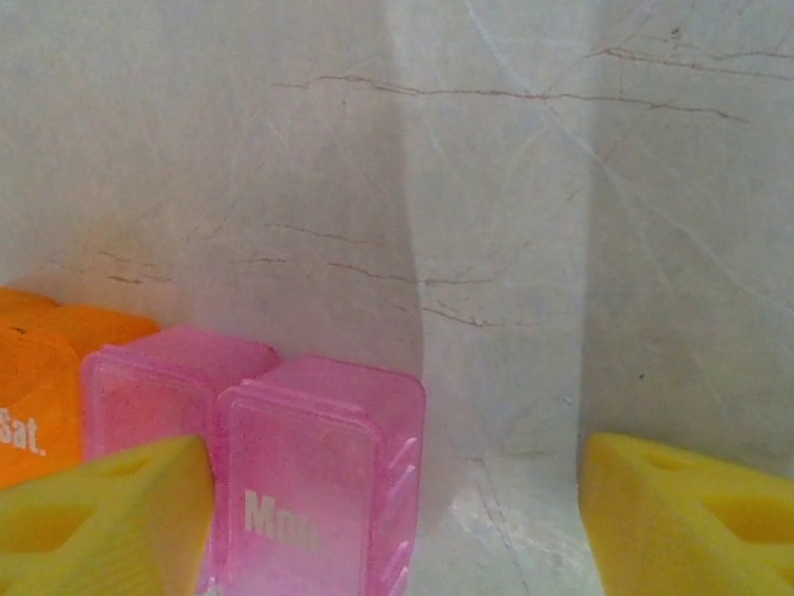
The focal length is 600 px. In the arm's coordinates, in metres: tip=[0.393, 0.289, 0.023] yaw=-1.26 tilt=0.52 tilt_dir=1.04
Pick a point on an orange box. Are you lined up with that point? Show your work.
Orange box: at (25, 358)
Spot straight below the gripper: (393, 464)
Offset right in the image ≈ -0.065 m
Offset up in the image ≈ 0.014 m
Image right, in the arm's axes = (cos(yaw), sin(yaw)) = (cos(-1.26), sin(-1.26)) = (0.306, -0.952)
Image up, in the arm's axes = (-sin(yaw), cos(yaw)) = (0.952, 0.306)
Move = offset right · image right + offset up · image up = -0.065 · (0.306, -0.952) + 0.014 · (0.952, 0.306) = (-0.007, 0.066) m
Target = tip + move = (0.393, 0.289) + (-0.007, 0.066) = (0.386, 0.355) m
Distance to move = √((-0.007)² + 0.066²) = 0.066 m
Lined up (within 0.02 m)? 0.066 ≥ 0.02, so no
